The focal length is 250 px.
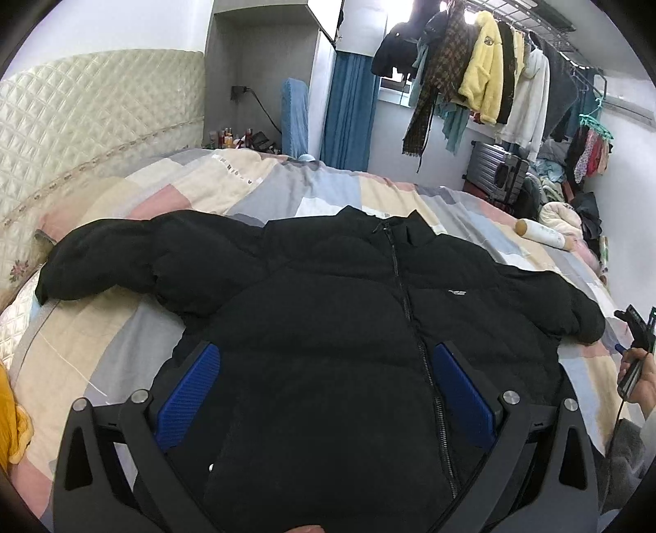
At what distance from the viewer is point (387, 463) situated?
15.5 centimetres

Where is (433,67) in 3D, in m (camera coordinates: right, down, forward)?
(0.518, -0.972, 0.833)

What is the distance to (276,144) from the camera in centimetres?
126.5

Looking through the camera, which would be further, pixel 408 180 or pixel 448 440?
pixel 408 180

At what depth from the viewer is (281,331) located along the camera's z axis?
0.260m

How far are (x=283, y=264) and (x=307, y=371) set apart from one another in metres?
0.184

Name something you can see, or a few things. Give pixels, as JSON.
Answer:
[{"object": "quilted headboard", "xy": [94, 110]}, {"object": "patchwork quilt", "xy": [103, 361]}]

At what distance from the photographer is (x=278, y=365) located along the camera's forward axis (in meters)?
0.228

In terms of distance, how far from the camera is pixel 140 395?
6.1 centimetres

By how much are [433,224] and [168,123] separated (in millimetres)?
970

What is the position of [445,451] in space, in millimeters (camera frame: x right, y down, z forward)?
(109, 165, 166)

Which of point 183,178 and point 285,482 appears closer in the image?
point 285,482

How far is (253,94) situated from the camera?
1126 millimetres

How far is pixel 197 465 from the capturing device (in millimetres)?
140

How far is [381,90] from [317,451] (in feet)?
7.394

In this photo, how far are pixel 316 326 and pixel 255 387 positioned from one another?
0.315 ft

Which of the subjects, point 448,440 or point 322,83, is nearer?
point 448,440

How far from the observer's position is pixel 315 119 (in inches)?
56.37
